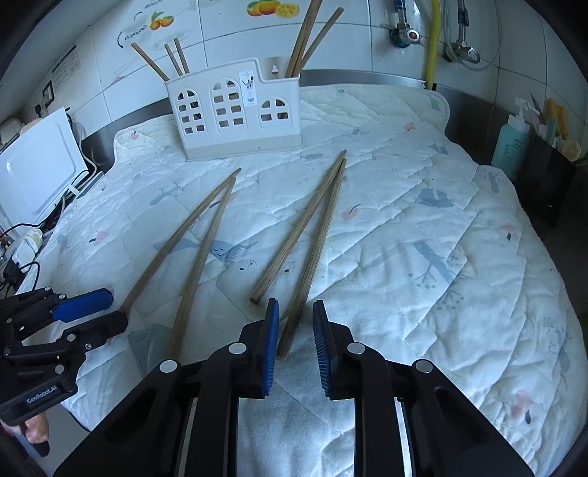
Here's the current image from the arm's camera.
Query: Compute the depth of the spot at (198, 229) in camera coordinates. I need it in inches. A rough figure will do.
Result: 8
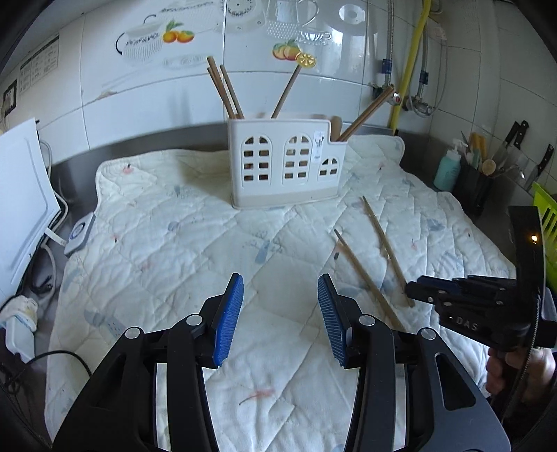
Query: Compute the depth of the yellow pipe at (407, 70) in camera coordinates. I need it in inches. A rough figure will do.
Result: 15
